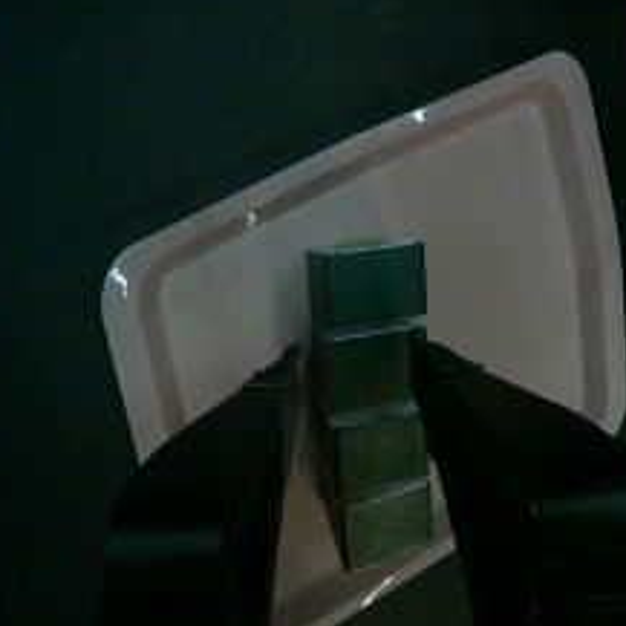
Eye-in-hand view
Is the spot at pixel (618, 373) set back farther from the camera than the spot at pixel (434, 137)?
Yes
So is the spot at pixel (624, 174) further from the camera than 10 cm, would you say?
Yes
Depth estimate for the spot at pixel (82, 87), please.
About 16.0 cm
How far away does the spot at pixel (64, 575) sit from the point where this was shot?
About 18.6 cm
